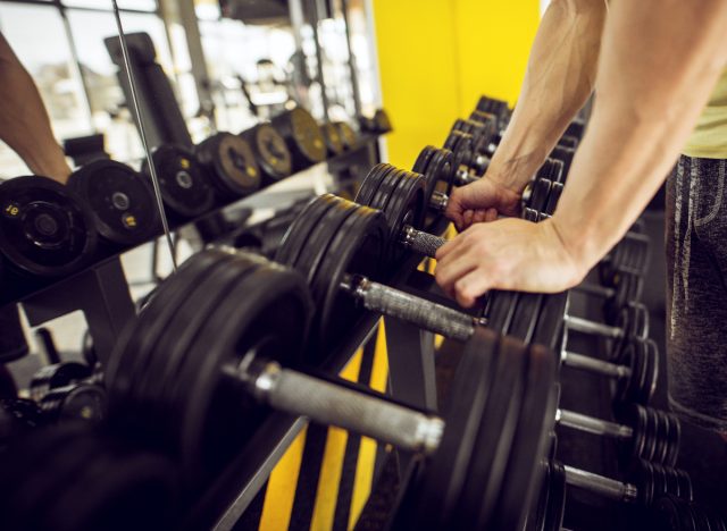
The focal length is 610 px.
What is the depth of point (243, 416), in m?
0.394
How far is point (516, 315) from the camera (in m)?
0.429
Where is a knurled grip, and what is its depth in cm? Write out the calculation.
Position in the image: (354, 412)
Opposite edges: (264, 376), (441, 437)
Size in pixels = √((441 − 264)² + (437 − 376)²) = 187 px
True size ≈ 11.0 cm
Depth = focal length × true size ÷ size in pixels = 610 × 11.0 ÷ 187 = 35.9 cm
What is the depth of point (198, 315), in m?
0.343
